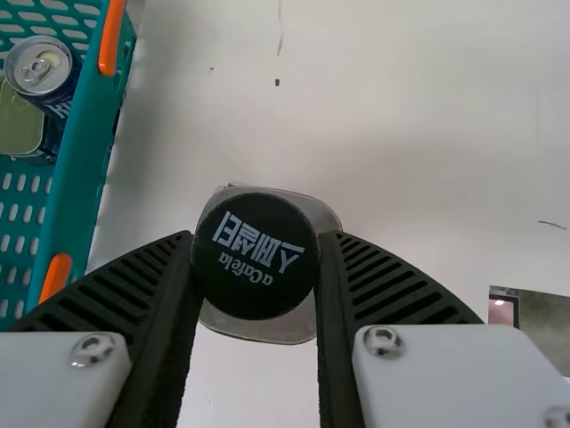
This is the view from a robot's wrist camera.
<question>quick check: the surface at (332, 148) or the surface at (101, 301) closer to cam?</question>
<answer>surface at (101, 301)</answer>
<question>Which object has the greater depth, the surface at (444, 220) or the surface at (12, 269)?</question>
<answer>surface at (12, 269)</answer>
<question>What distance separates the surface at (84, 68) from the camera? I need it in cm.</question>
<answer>23</answer>
